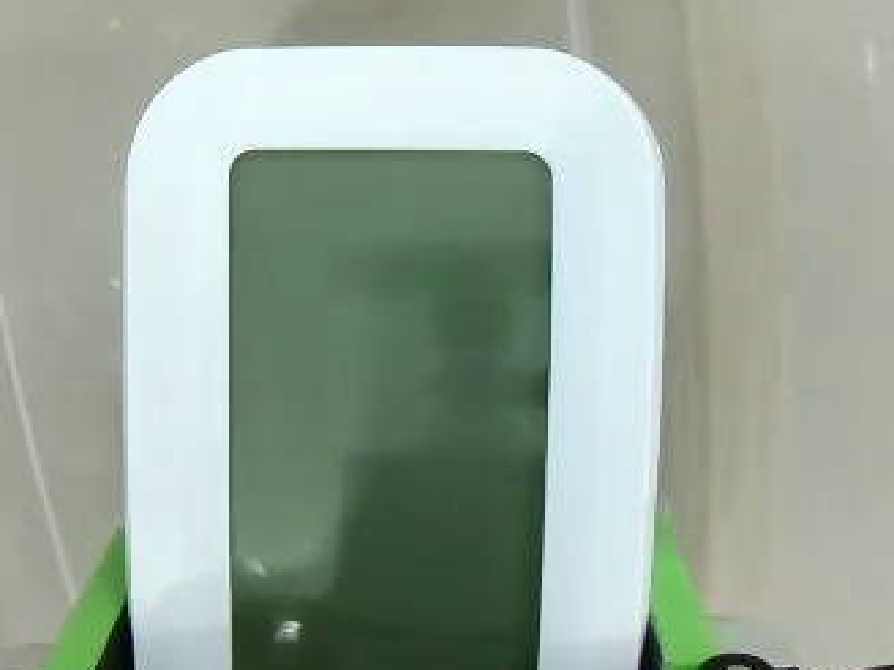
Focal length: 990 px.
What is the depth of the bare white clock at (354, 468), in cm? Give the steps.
Real size ≈ 6.0 cm
Edge pixels: (129, 468), (655, 468)
Size in the image = 655 - 129 = 526 px
Distance = focal length · real size / size in the image = 990 · 6.0 / 526 = 11.3 cm
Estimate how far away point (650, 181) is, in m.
0.109
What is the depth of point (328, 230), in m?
0.111
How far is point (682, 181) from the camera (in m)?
0.178
